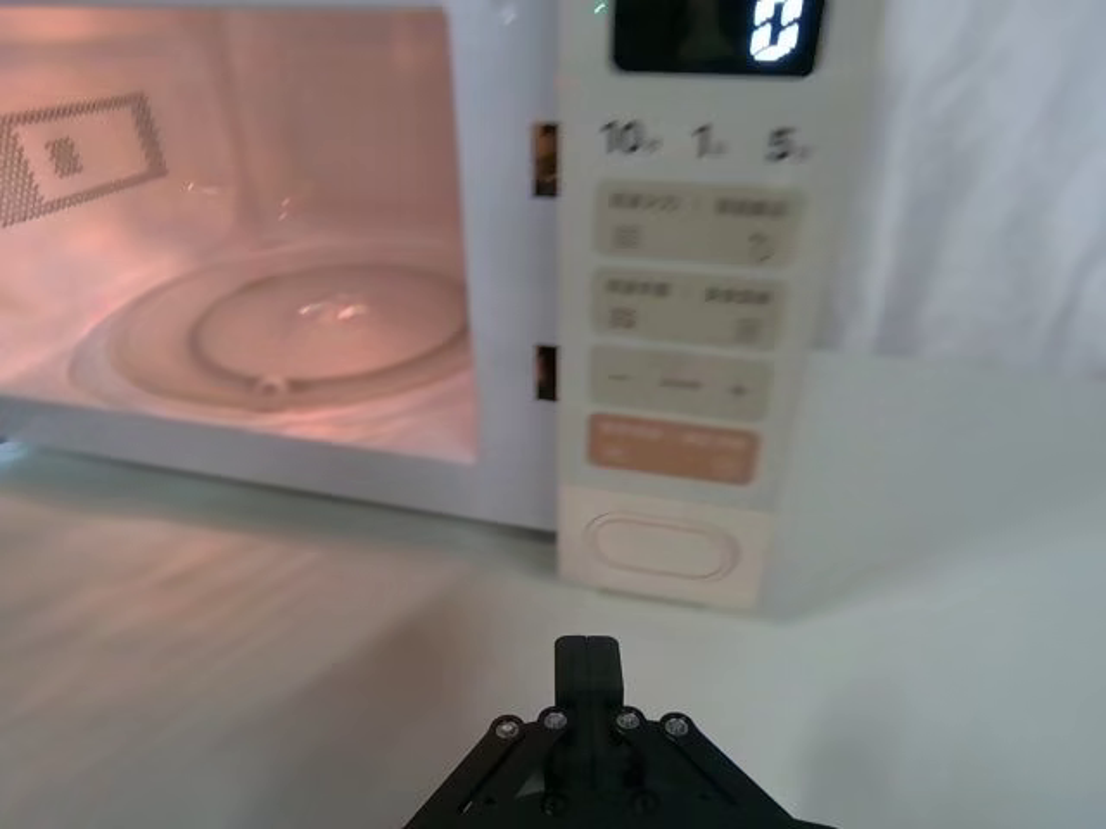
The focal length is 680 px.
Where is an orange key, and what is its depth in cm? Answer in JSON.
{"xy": [674, 453], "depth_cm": 23.8}
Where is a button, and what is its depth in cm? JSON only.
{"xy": [666, 546], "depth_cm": 26.1}
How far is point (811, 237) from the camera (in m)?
0.189
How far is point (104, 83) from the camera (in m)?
0.423
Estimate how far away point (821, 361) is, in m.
0.479
